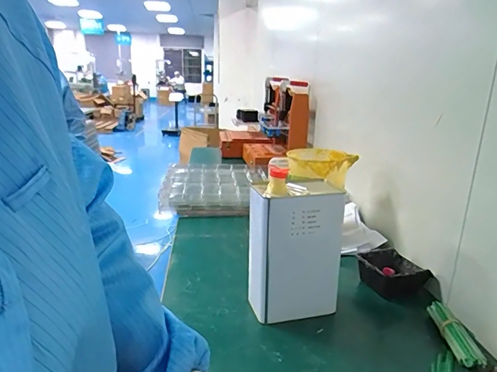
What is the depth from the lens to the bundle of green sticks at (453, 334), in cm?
69.6
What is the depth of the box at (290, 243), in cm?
75.2
